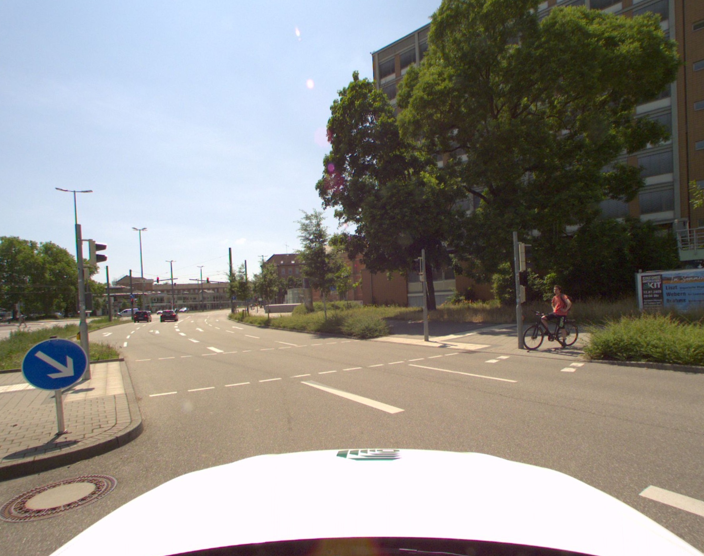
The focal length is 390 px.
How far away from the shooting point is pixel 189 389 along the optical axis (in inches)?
290

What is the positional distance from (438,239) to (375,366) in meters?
14.1

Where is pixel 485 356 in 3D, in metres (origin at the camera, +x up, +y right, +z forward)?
(-2.17, 3.70, 10.52)

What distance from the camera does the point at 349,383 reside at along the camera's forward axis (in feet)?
24.5

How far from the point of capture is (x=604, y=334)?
9163 millimetres

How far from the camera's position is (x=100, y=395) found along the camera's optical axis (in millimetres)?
7064

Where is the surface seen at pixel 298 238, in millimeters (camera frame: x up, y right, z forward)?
(2181, -3036, 21999)

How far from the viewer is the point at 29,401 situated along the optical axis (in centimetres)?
686

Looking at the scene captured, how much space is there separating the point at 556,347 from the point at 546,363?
264 cm

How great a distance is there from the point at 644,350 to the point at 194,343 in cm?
1721

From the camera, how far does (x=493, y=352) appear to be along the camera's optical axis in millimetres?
11098

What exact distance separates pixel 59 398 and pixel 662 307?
721 inches

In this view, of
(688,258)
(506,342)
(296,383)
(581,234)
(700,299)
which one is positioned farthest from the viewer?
(581,234)

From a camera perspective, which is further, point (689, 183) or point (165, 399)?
point (689, 183)

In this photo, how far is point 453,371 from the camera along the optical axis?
8449 mm

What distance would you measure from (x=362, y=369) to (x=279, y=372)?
1962mm

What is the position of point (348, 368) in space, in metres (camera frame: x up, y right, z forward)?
(-2.17, -0.11, 9.25)

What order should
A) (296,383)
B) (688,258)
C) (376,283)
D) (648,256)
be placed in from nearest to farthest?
1. (296,383)
2. (688,258)
3. (648,256)
4. (376,283)

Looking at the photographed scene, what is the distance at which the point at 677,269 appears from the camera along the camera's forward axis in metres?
17.9

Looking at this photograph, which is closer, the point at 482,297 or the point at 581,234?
the point at 581,234

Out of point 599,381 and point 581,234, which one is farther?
point 581,234

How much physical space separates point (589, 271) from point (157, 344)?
25081mm

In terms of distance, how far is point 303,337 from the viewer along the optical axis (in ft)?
63.6
